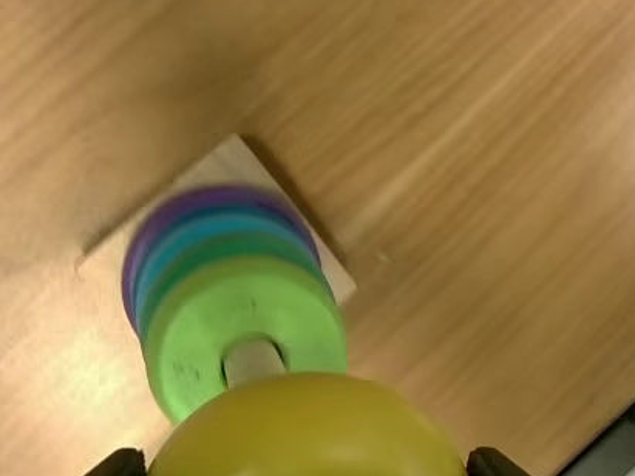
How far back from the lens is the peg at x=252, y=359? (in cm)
13.8 centimeters
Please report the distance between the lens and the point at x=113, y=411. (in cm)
26.6 centimeters
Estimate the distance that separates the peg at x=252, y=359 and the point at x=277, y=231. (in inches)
2.4 inches
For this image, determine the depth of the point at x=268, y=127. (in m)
0.262 meters
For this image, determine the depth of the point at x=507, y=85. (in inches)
11.2 inches
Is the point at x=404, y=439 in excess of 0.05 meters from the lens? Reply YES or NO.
YES
